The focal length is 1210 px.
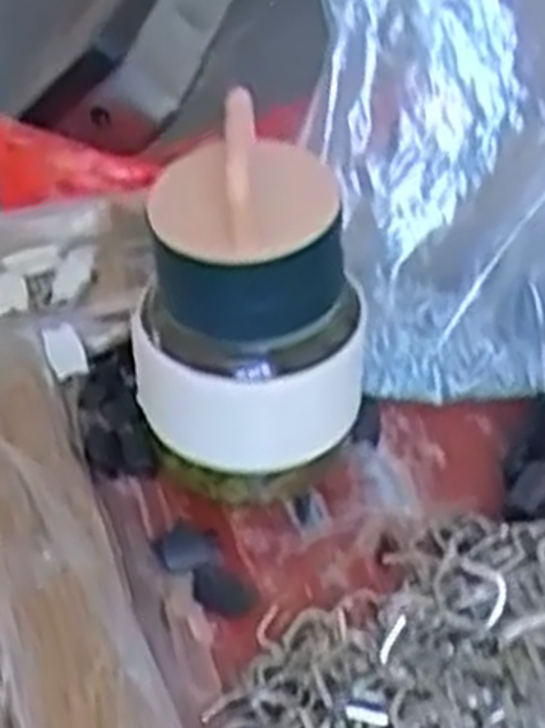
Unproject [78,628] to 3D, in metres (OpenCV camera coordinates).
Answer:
(-0.061, 0.082, 0.370)

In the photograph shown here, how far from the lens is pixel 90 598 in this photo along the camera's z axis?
1.245ft

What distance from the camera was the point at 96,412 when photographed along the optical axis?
46.7 cm

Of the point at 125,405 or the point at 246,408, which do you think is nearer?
the point at 246,408

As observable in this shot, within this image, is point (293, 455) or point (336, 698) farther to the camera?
point (293, 455)

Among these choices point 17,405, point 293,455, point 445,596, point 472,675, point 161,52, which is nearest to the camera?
point 472,675

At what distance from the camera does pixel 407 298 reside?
48.7 centimetres

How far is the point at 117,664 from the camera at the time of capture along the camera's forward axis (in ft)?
1.184

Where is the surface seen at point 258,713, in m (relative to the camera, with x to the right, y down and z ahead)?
(-0.004, 0.105, 0.357)

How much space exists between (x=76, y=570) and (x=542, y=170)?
0.767 feet

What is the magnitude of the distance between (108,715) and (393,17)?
266mm

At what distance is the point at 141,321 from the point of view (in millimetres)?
419

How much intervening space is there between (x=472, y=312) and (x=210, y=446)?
134 millimetres

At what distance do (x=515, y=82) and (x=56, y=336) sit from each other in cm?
20.1

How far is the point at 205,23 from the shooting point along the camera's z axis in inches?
33.96

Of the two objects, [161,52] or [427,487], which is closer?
[427,487]

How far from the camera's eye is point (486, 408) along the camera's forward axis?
0.477m

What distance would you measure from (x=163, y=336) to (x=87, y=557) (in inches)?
3.24

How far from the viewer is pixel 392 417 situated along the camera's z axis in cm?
47.3

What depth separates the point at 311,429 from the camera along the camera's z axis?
404 mm

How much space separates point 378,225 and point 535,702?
0.715 ft

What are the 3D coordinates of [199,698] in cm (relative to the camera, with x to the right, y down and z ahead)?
(-2.3, 10.4, 37.0)

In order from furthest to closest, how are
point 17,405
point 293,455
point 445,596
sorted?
point 17,405
point 293,455
point 445,596
